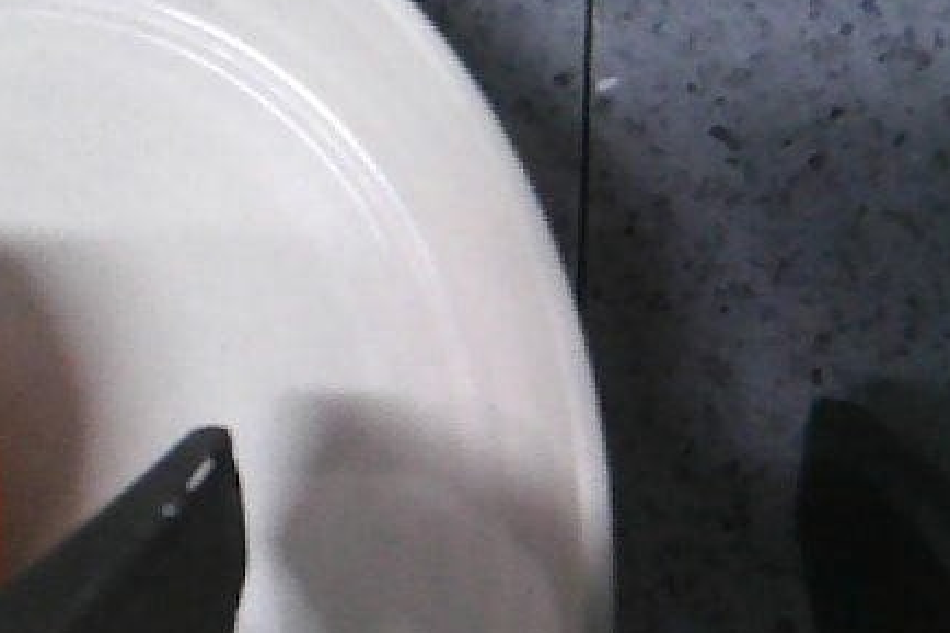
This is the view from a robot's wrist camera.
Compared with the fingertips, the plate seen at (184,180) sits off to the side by 4.8 cm to the left.
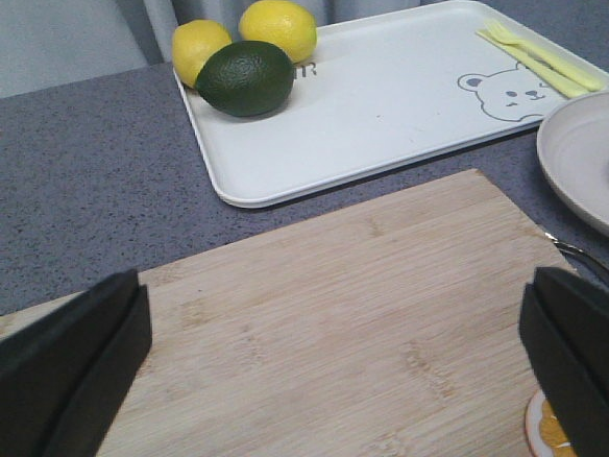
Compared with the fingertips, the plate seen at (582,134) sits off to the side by 21.1 cm to the right.
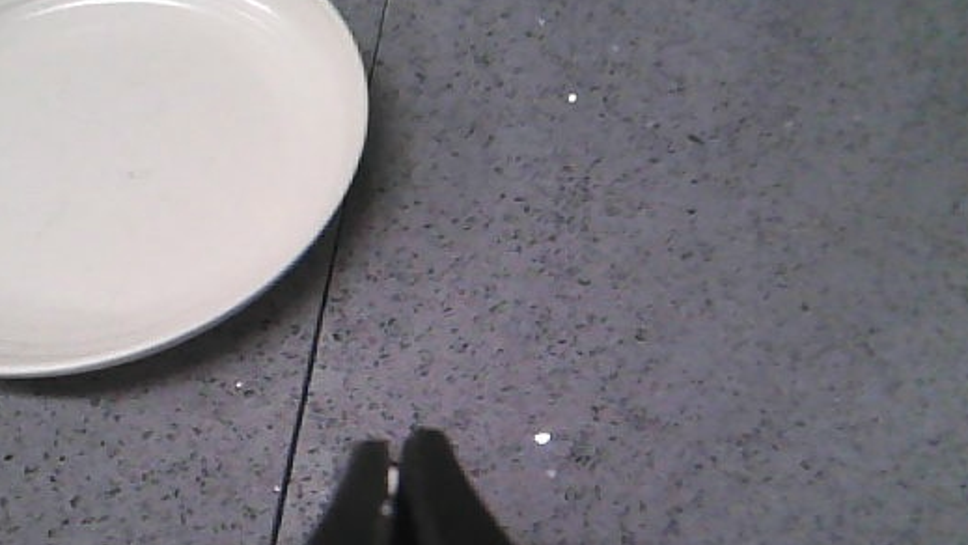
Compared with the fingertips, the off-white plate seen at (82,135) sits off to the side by 11.5 cm to the left.
